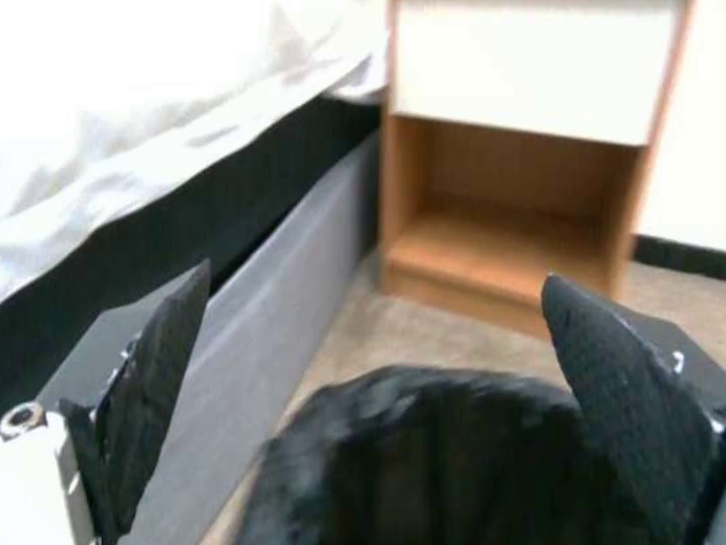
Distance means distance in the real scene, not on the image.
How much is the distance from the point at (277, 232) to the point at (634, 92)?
50.2 centimetres
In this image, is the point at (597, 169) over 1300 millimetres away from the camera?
no
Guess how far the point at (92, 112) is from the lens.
28.1 centimetres.
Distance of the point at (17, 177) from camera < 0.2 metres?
no
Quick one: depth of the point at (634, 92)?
59.0 centimetres or so.
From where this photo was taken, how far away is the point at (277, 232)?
I'd estimate 62.2 centimetres.
